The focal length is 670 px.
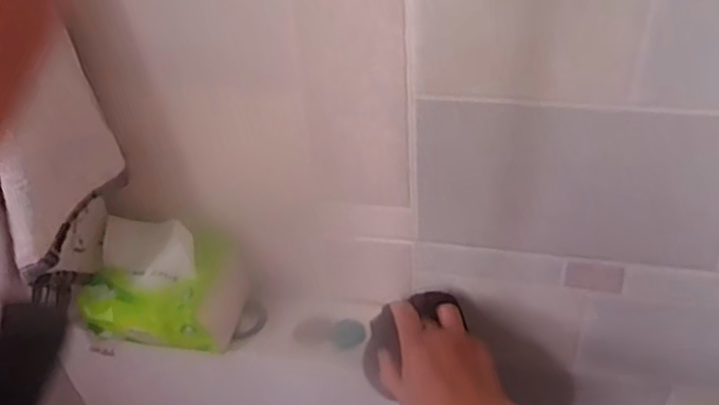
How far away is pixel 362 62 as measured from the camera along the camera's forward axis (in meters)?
0.518

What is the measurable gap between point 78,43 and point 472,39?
0.322m

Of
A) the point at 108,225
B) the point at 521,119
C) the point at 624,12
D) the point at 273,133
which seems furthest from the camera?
the point at 108,225

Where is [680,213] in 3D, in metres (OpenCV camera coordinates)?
(0.261, 0.009, 0.544)

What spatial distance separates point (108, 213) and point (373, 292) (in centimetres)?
26.7

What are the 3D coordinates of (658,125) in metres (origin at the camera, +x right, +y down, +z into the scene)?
(0.221, -0.057, 0.494)

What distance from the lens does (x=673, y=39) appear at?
45.0 cm

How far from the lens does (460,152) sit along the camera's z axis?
54.8 centimetres

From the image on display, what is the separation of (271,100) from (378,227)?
149 mm

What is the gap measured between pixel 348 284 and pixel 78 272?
25.6 centimetres

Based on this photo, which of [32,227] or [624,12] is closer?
[624,12]

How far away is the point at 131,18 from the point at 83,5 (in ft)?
0.130

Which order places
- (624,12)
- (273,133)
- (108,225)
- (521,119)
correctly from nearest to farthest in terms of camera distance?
(624,12), (521,119), (273,133), (108,225)

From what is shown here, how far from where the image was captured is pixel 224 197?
62.2cm

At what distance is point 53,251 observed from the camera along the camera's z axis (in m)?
0.548

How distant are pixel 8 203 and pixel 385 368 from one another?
33.3 centimetres

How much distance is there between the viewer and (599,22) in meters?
0.446

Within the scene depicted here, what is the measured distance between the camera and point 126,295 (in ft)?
1.999

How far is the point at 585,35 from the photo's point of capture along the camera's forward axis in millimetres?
452

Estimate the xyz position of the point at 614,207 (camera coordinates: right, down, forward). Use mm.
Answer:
(212, 4, 555)

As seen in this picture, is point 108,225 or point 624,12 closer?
point 624,12

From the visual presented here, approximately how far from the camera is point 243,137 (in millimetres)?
583

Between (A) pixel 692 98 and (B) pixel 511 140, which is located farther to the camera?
(B) pixel 511 140
